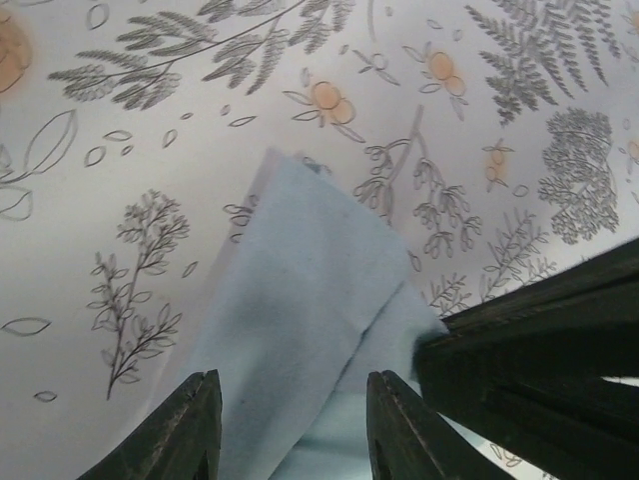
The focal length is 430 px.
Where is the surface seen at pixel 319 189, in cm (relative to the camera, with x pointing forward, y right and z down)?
(13.9, 0.0, -1.6)

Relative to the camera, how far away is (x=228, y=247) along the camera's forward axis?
0.13 metres

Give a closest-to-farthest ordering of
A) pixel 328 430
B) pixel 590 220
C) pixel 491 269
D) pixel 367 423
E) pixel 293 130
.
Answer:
pixel 367 423
pixel 328 430
pixel 293 130
pixel 491 269
pixel 590 220

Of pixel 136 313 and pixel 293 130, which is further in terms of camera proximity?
pixel 293 130

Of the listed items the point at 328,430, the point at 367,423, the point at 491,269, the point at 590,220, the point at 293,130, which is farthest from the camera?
the point at 590,220

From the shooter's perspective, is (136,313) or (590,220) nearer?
(136,313)

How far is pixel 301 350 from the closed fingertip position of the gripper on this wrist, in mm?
25

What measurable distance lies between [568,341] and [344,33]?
5.01 inches

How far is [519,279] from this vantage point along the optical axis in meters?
0.18

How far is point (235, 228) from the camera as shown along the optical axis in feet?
0.42

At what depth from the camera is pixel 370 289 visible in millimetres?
126

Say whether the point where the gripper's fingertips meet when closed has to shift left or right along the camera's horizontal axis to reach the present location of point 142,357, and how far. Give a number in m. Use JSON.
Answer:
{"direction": "left", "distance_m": 0.041}

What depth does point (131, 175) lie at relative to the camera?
0.385ft

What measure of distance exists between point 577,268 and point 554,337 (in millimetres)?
22

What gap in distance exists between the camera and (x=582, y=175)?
206 millimetres

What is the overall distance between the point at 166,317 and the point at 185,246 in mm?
20

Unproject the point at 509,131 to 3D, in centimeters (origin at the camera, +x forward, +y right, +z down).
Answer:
(18.9, 8.0, -4.6)

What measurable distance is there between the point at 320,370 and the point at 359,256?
36 mm

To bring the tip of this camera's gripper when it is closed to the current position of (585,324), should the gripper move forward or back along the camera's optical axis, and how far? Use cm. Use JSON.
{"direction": "back", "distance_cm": 1.8}

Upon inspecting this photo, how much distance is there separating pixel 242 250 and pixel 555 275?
7.9 centimetres

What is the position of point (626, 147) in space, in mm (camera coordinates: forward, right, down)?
(226, 152, -46)

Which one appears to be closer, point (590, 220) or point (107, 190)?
point (107, 190)

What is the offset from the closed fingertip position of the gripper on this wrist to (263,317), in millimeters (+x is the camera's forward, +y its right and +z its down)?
(25, -10, -13)

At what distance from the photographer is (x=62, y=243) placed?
107 millimetres

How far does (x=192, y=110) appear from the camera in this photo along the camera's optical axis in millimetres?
128

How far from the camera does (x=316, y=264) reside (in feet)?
0.42

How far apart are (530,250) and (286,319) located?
0.379 feet
